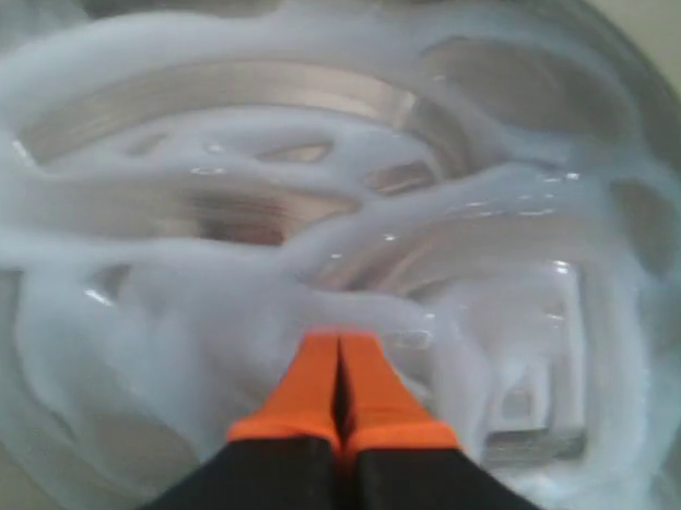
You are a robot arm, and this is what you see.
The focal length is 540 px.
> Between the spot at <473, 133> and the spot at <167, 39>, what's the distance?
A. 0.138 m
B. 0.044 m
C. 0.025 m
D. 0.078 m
D
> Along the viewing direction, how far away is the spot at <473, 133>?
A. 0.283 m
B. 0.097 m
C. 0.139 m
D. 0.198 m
C
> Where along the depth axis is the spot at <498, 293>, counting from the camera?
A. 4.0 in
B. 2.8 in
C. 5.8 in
C
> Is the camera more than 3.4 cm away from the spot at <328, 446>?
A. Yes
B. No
A
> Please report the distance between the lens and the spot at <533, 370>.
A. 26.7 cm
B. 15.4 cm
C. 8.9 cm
B
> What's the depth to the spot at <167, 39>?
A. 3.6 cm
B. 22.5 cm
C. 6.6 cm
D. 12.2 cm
D
